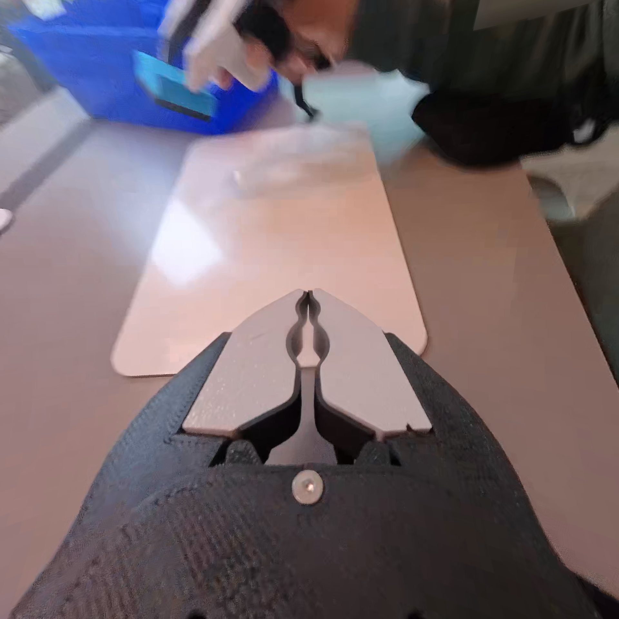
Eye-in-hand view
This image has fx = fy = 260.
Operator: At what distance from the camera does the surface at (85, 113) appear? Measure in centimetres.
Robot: I'd say 43.5 centimetres.
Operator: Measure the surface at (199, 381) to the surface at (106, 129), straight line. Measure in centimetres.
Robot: The distance is about 52.2 centimetres.
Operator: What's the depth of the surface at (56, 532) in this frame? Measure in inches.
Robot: About 5.6 inches from the camera.
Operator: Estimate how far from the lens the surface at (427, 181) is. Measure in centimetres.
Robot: 26.9 centimetres or so.
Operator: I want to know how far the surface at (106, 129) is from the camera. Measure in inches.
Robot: The surface at (106, 129) sits about 15.7 inches away.
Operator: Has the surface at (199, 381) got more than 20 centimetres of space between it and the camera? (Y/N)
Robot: N.
